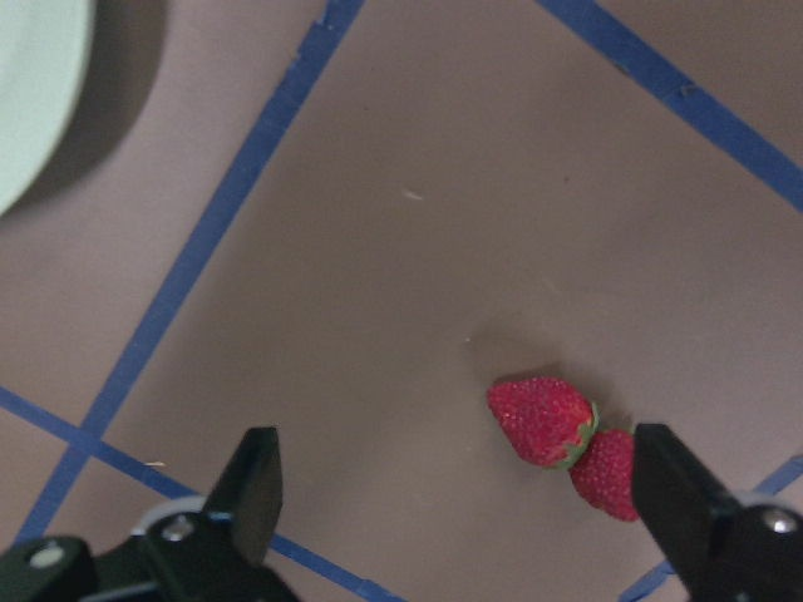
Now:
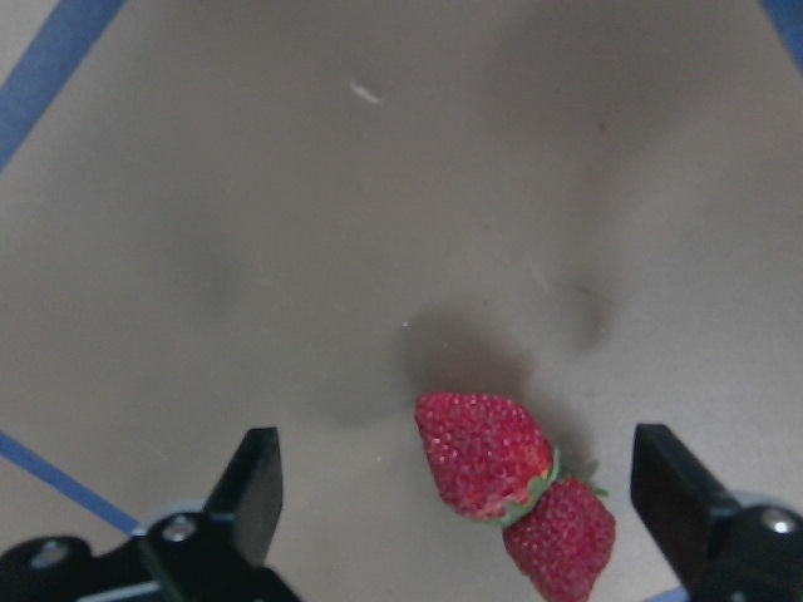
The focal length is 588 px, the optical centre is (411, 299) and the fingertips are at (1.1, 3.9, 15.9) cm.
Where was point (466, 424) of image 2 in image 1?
[525, 398]
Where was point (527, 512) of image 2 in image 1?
[583, 452]
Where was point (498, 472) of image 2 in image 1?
[554, 424]
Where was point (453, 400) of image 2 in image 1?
[513, 386]
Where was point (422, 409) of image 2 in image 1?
[492, 397]
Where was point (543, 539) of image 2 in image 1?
[601, 472]
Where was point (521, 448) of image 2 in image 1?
[566, 404]
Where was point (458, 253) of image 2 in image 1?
[492, 282]
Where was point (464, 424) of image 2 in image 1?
[524, 398]
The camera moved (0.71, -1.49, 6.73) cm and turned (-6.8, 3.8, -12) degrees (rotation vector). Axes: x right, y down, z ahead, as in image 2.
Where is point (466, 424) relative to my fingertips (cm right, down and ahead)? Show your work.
In image 1: (525, 398)
Lens distortion: small
Without the rotation = (525, 398) rotated by (6.8, -3.8, 12) degrees = (469, 344)
Disparity in y = 344 - 424 = -80 px
Pixels from centre = 344 - 299 = 45 px
Depth = (focal length * move down - pixels from centre * move ahead) / disparity = (588 * (-1.49) - 45 * 6.73) / (-80) = (-876.12 - 302.85) / (-80) = -1178.97 / (-80) = 14.7 cm
Right of the camera = (x - centre x) * depth / focal length = (466 - 411) * 14.7 / 588 = 1.4 cm
Down from the camera = (y - centre y) * depth / focal length = (424 - 299) * 14.7 / 588 = 3.1 cm
Offset = (right, down, depth) - fingertips = (1.4, 3.1, 14.7) - (1.1, 3.9, 15.9) = (0.3, -0.8, -1.2) cm
Between the fingers? yes
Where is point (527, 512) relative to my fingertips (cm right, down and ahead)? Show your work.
In image 1: (583, 452)
Lens distortion: small
Without the rotation = (583, 452) rotated by (6.8, -3.8, 12) degrees = (511, 405)
Disparity in y = 405 - 512 = -107 px
Pixels from centre = 405 - 299 = 106 px
Depth = (focal length * move down - pixels from centre * move ahead) / disparity = (588 * (-1.49) - 106 * 6.73) / (-107) = (-876.12 - 713.38) / (-107) = -1589.5 / (-107) = 14.9 cm
Right of the camera = (x - centre x) * depth / focal length = (527 - 411) * 14.9 / 588 = 2.9 cm
Down from the camera = (y - centre y) * depth / focal length = (512 - 299) * 14.9 / 588 = 5.4 cm
Offset = (right, down, depth) - fingertips = (2.9, 5.4, 14.9) - (1.1, 3.9, 15.9) = (1.8, 1.5, -1.0) cm
Between the fingers? maybe
